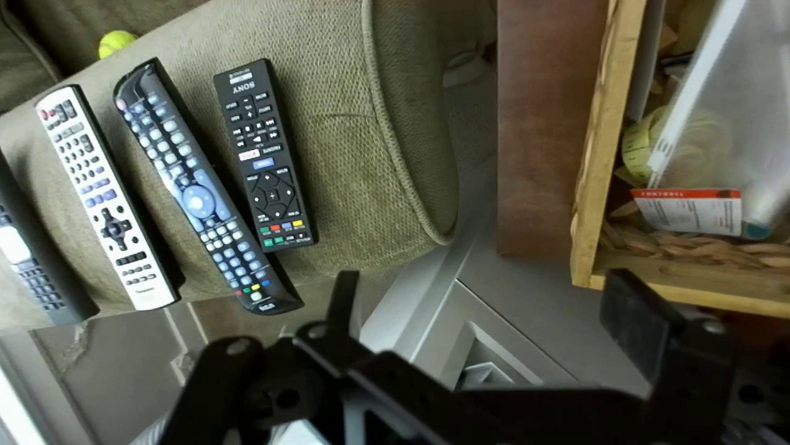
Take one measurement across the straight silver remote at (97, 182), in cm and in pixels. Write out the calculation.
Actual span: about 19.2 cm
Edge pixels: (54, 90), (157, 308)
Span in pixels = sqrt((157 - 54)^2 + (308 - 90)^2) = 241 px
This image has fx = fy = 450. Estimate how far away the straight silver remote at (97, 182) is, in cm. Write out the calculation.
Distance from the camera = focal length * actual span / span in pixels = 450 * 19.2 / 241 = 35.9 cm
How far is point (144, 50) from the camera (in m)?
0.377
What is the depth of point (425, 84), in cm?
36.9
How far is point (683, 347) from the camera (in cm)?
10.2
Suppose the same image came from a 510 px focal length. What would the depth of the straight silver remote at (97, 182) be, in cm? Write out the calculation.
Distance from the camera = focal length * actual span / span in pixels = 510 * 19.2 / 241 = 40.6 cm
